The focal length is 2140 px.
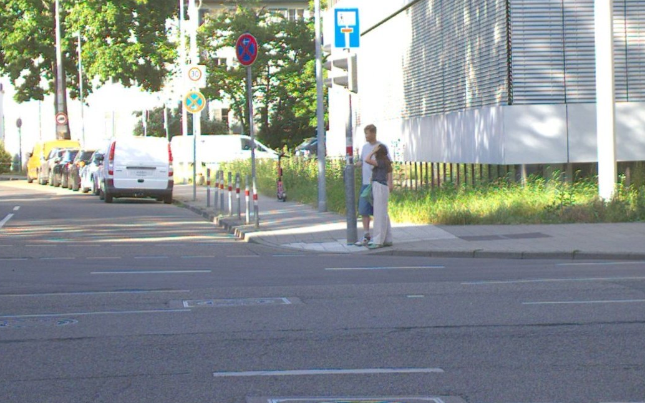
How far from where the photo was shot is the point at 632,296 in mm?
19805

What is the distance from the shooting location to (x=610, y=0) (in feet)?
138

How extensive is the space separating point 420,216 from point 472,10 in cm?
1342

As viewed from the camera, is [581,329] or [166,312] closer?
[581,329]

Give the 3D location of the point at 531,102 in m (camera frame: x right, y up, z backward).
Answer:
(4.11, 1.93, -41.93)

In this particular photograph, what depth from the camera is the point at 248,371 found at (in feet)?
46.1

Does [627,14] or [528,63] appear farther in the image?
[528,63]

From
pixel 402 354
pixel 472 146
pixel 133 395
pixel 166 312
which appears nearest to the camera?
pixel 133 395

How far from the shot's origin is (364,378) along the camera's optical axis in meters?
13.7

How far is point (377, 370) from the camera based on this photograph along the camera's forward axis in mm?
14001

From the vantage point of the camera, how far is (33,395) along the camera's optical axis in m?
13.1

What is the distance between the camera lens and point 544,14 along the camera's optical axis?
42083 mm

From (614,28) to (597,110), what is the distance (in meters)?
1.67

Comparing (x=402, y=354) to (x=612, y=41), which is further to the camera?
(x=612, y=41)

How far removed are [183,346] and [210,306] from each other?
3.95 meters

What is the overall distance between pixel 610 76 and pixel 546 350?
2758 cm

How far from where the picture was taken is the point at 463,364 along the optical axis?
1435 centimetres

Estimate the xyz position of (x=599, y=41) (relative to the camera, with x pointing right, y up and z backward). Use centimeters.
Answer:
(548, 314, -4216)

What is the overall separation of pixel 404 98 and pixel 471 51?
53.0 feet

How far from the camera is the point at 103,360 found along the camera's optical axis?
590 inches

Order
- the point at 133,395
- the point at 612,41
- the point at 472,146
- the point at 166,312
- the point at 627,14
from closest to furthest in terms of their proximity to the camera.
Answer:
1. the point at 133,395
2. the point at 166,312
3. the point at 627,14
4. the point at 612,41
5. the point at 472,146

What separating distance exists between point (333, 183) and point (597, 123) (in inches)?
435

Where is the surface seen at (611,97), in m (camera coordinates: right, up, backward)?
(5.71, 2.05, -42.17)
